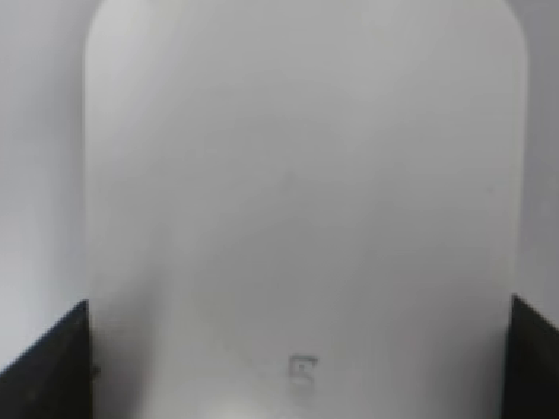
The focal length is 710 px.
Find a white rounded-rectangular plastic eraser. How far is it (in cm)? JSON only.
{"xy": [304, 120], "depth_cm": 9.7}
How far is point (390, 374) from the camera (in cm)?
10.2
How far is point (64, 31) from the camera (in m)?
0.132
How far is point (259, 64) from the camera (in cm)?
9.6
